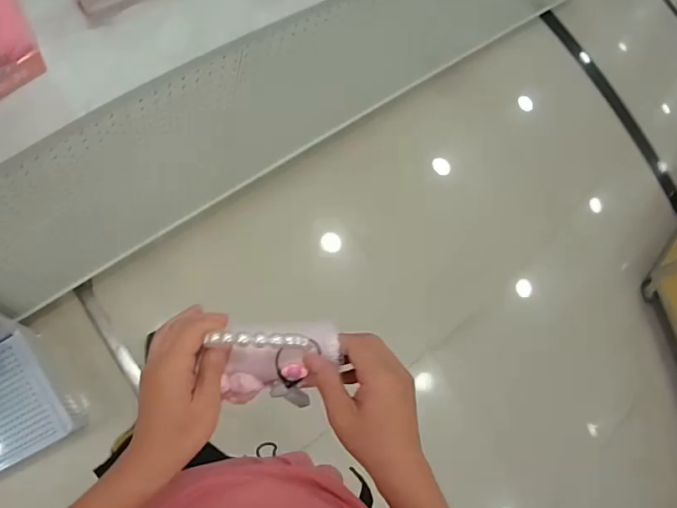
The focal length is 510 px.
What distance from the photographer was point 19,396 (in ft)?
3.348

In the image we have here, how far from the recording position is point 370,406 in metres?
0.415

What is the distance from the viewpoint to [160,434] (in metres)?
0.363

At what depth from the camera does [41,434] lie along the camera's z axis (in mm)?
1040

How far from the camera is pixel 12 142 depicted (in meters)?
0.543

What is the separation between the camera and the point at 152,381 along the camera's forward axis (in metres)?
0.373
